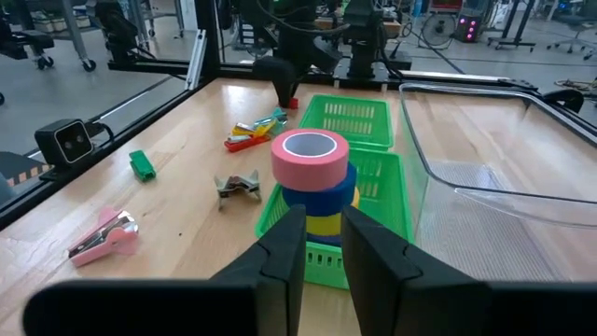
The z-distance from the camera to the stapler at [294, 101] is fifty-seven centimetres.
In the depth comparison of the spot at pixel [454, 26] and the spot at pixel [298, 279], the closer one is the spot at pixel [298, 279].
Looking through the camera, the spot at pixel [580, 82] is about three hundred fifty-two centimetres away.
For the spot at pixel [259, 145] versus the spot at pixel [23, 110], closer to the camera is the spot at pixel [259, 145].
The camera sees the spot at pixel [548, 167] at a depth of forty-one centimetres.
